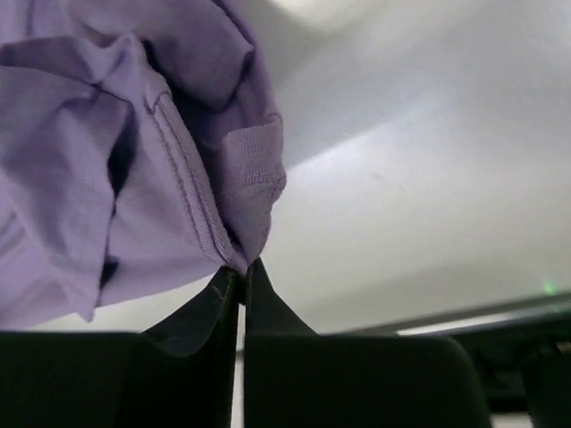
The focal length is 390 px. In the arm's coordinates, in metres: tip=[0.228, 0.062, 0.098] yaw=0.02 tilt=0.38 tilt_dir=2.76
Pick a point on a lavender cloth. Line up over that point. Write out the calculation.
Lavender cloth: at (62, 71)
Spot straight below the gripper: (307, 145)
Offset right in the picture ≈ -0.105 m
Offset up in the picture ≈ 0.045 m
Picture right, in the arm's axes = (cos(yaw), sin(yaw)) = (cos(0.02), sin(0.02)) = (1.000, 0.020)
Picture up, in the arm's axes = (-sin(yaw), cos(yaw)) = (-0.020, 1.000)
Move = offset right × picture right + offset up × picture up = -0.105 × (1.000, 0.020) + 0.045 × (-0.020, 1.000) = (-0.106, 0.043) m
New position = tip + move = (0.228, 0.062) + (-0.106, 0.043) = (0.122, 0.105) m
Length of the move = √((-0.106)² + 0.043²) = 0.114 m
Already lined up (within 0.02 m)? 0.114 ≥ 0.02, so no
